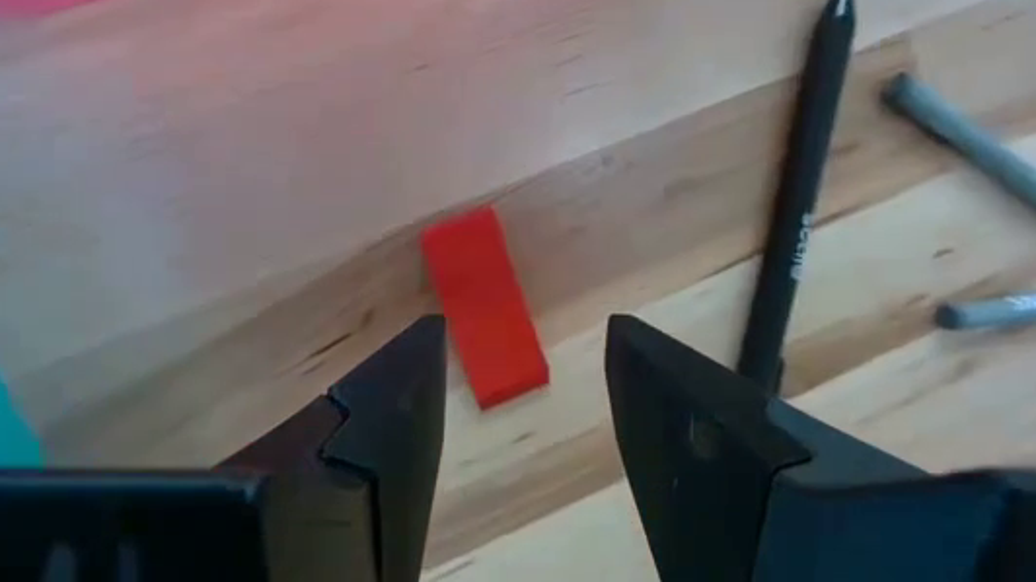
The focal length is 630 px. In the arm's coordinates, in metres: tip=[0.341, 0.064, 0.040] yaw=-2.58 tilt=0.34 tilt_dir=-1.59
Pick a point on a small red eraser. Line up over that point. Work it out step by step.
Small red eraser: at (464, 242)
Where the gripper would land: (480, 298)
Error right in the picture ≈ -0.004 m
Error up in the picture ≈ 0.014 m
Picture right, in the arm's axes = (cos(yaw), sin(yaw)) = (cos(-2.58), sin(-2.58)) = (-0.846, -0.533)
Picture up, in the arm's axes = (-sin(yaw), cos(yaw)) = (0.533, -0.846)
Move = error right × picture right + error up × picture up = -0.004 × (-0.846, -0.533) + 0.014 × (0.533, -0.846) = (0.011, -0.010) m
New position = tip + move = (0.341, 0.064) + (0.011, -0.010) = (0.352, 0.054) m
Distance to move = √(0.011² + (-0.010)²) = 0.015 m
Lined up before the move (within 0.02 m)? 0.015 < 0.02, so yes
